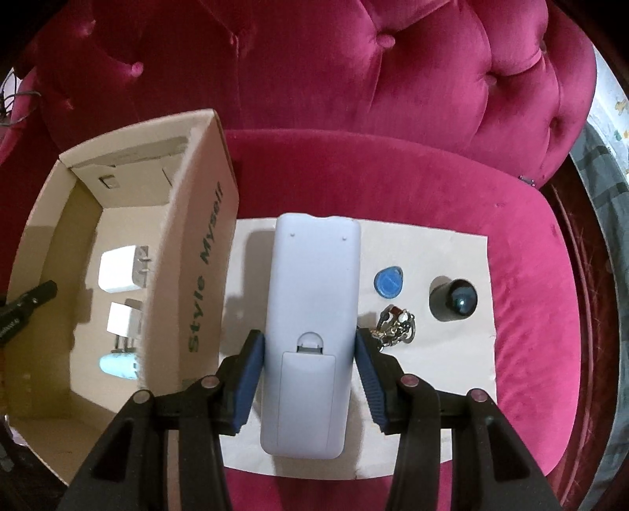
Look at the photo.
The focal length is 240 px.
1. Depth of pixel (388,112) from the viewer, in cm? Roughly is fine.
Around 27 cm
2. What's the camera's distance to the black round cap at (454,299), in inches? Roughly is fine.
Around 7 in
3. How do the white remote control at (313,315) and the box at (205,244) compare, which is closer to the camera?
The white remote control
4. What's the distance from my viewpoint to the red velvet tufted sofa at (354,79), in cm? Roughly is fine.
Around 23 cm
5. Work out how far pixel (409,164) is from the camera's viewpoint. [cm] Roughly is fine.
Around 28 cm
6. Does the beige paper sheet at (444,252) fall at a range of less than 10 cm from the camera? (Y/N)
N
